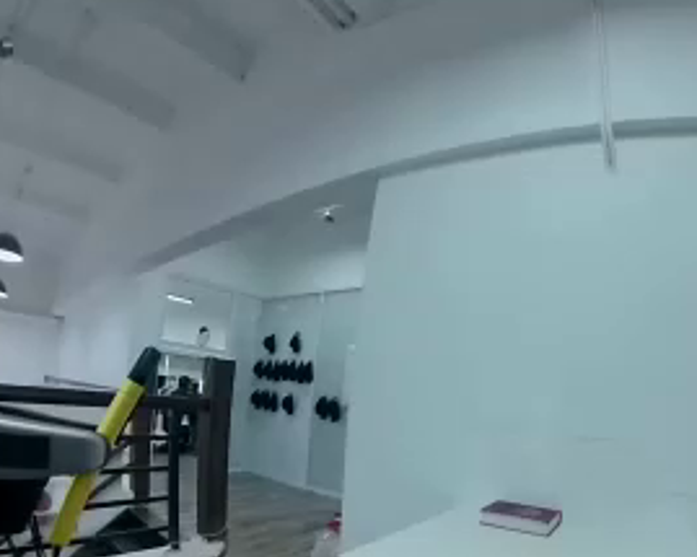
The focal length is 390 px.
<question>I'm wondering how far the point at [148, 325] is from the point at [340, 462].
A. 5.5 feet
B. 9.2 feet
C. 15.4 feet</question>
<answer>B. 9.2 feet</answer>
<question>I'm wondering how far the point at [299, 288] is from the point at [449, 423].
A. 7.2 feet
B. 14.1 feet</question>
<answer>B. 14.1 feet</answer>
<question>I'm wondering how far the point at [475, 534] is from the point at [548, 205].
A. 3.8 feet
B. 5.6 feet</question>
<answer>A. 3.8 feet</answer>
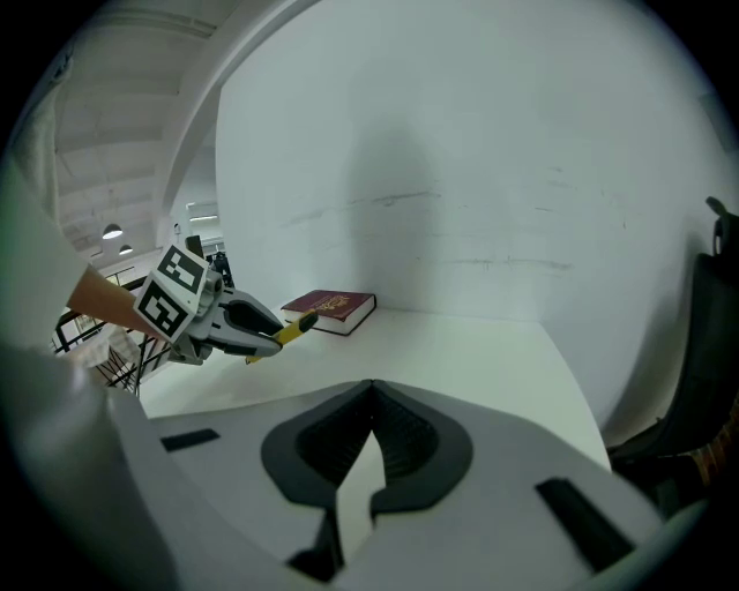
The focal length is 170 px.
<question>I'm wondering how far the point at [502, 289] is from the point at [453, 202].
A. 0.7 feet
B. 1.4 feet</question>
<answer>A. 0.7 feet</answer>
<question>I'm wondering how far the point at [449, 264] is from the point at [365, 374].
A. 1.0 feet
B. 2.1 feet</question>
<answer>A. 1.0 feet</answer>
<question>I'm wondering how far the point at [280, 369] is from the point at [370, 192].
A. 1.5 feet
B. 2.6 feet</question>
<answer>A. 1.5 feet</answer>
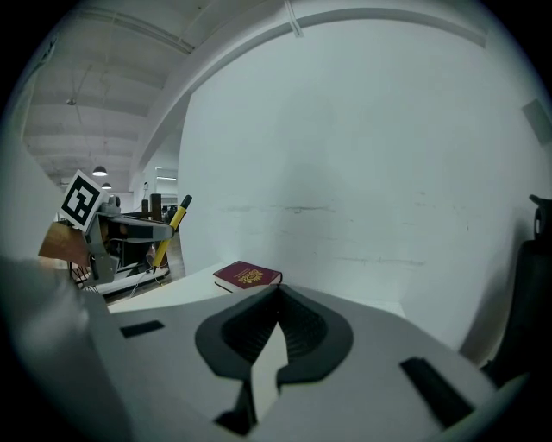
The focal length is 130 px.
<question>I'm wondering how far the point at [353, 193] is from the point at [213, 248].
A. 2.4 feet
B. 9.6 feet
C. 4.8 feet</question>
<answer>A. 2.4 feet</answer>
<question>I'm wondering how far the point at [306, 241] is from the point at [340, 244].
A. 0.7 feet
B. 0.4 feet</question>
<answer>B. 0.4 feet</answer>
<question>I'm wondering how far the point at [175, 218] is from the point at [298, 131].
A. 1.5 feet
B. 0.9 feet</question>
<answer>A. 1.5 feet</answer>
